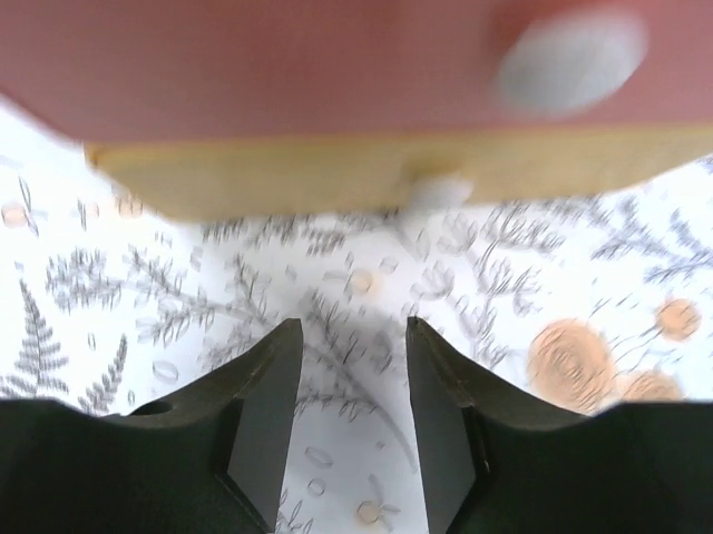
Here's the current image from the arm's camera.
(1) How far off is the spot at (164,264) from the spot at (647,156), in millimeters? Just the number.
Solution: 176
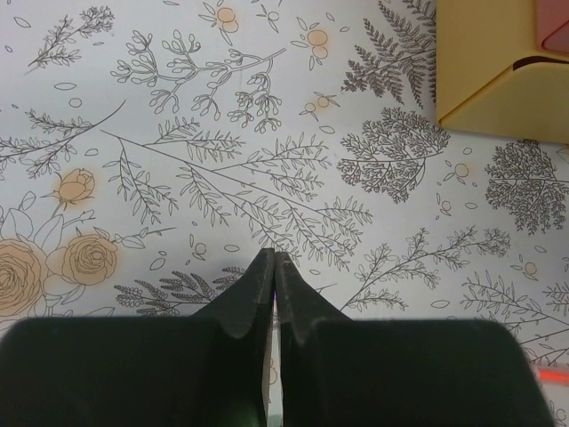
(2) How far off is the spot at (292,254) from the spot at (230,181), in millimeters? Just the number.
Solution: 53
